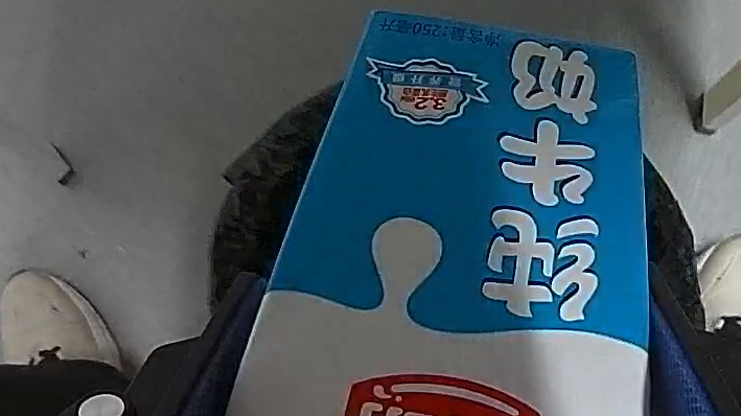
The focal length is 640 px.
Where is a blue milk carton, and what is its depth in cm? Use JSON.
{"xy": [445, 357], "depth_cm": 9.1}
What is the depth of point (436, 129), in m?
0.122
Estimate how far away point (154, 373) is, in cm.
8.2
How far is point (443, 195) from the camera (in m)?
0.112
